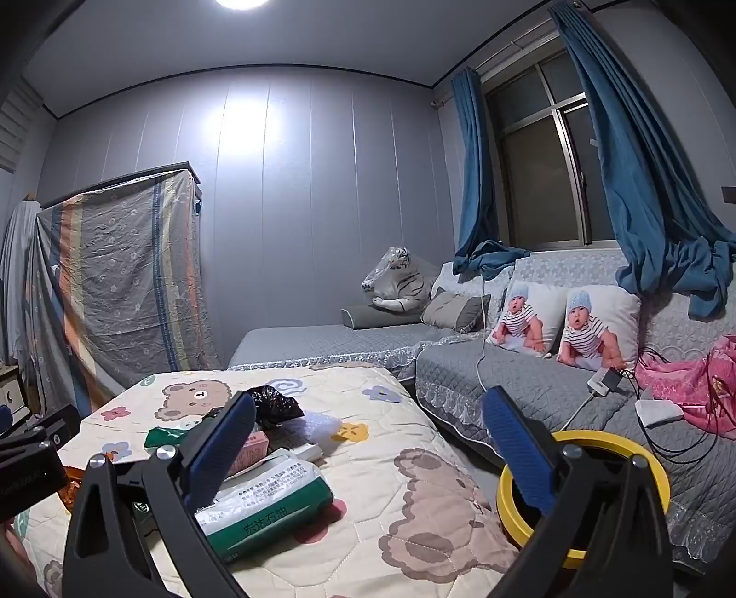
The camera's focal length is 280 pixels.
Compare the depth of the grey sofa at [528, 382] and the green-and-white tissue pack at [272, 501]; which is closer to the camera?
The green-and-white tissue pack
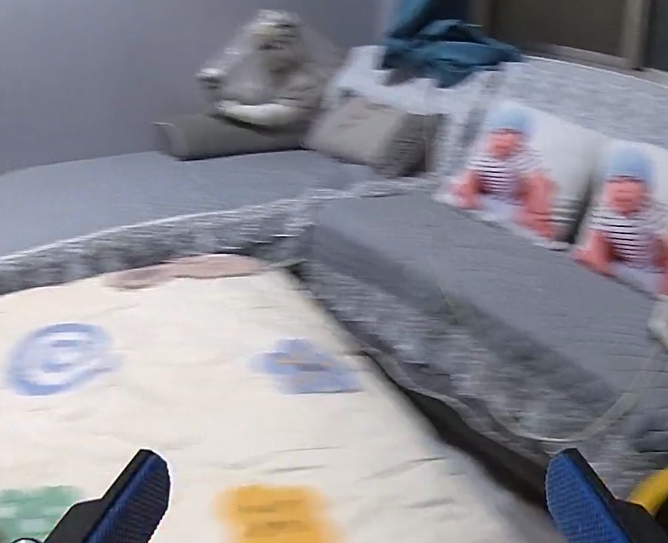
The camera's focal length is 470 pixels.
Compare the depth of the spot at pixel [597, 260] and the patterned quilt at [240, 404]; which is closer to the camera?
The patterned quilt at [240, 404]
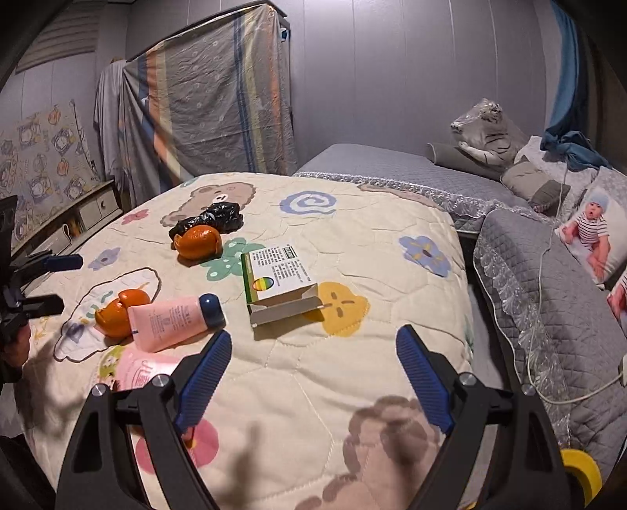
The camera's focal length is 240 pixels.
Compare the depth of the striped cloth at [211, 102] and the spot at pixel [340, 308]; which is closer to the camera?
The spot at pixel [340, 308]
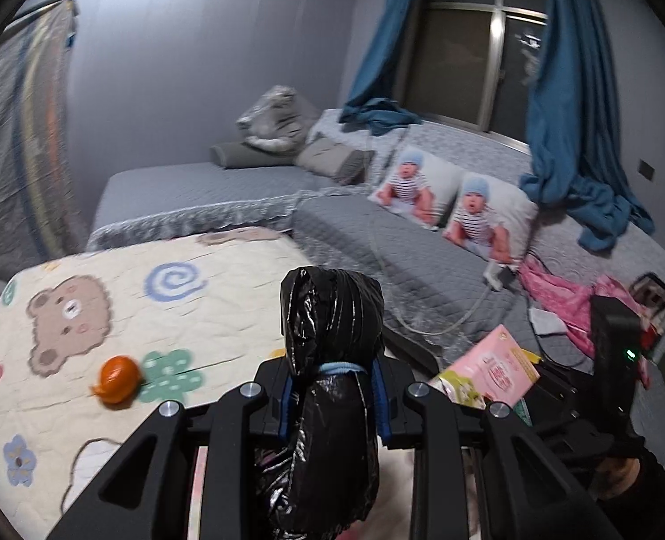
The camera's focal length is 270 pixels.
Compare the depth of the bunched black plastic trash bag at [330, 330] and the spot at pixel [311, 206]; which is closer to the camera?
The bunched black plastic trash bag at [330, 330]
